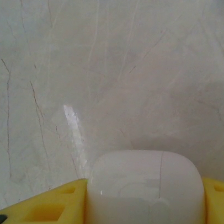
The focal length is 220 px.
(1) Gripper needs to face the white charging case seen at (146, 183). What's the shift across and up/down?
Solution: 0.0 cm right and 2.0 cm up.
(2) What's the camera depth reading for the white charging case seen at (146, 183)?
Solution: 7.0 cm.
